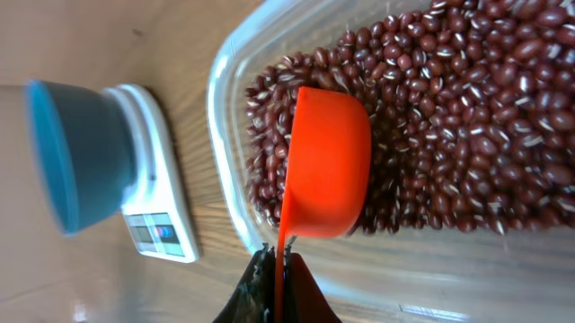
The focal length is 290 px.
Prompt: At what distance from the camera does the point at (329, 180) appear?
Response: around 0.101 m

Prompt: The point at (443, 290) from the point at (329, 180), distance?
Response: around 0.110 m

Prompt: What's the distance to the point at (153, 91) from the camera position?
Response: around 0.346 m

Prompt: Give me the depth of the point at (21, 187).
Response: around 0.878 m

